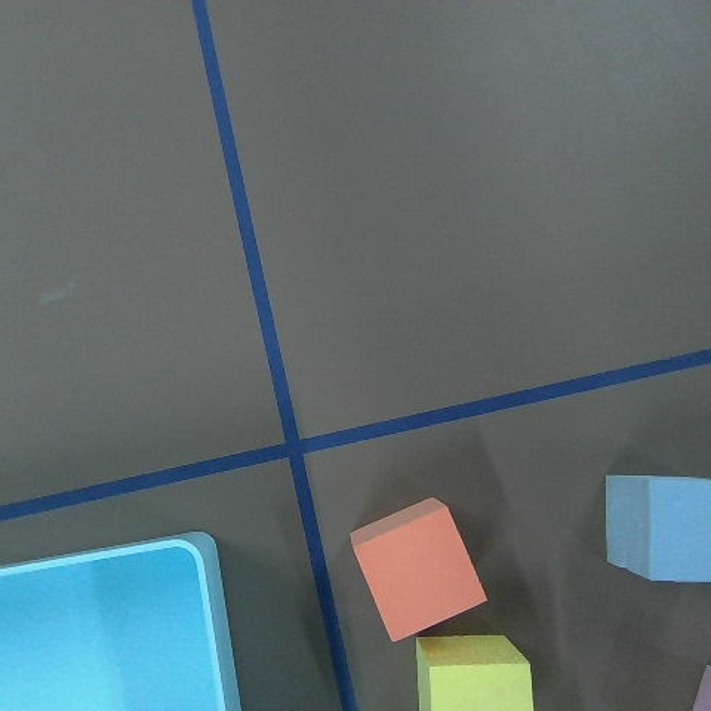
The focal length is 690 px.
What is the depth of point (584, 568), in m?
0.468
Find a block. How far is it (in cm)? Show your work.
Location: (412, 556)
Opposite edges: (371, 587), (463, 547)
Size in pixels = sqrt((463 - 371)**2 + (587 - 547)**2) = 100 px
Physical size ~ 6.0 cm
Distance = focal length * physical size / size in pixels = 690 * 6.0 / 100 = 41.4 cm
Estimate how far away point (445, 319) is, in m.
0.486
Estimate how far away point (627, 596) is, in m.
0.466
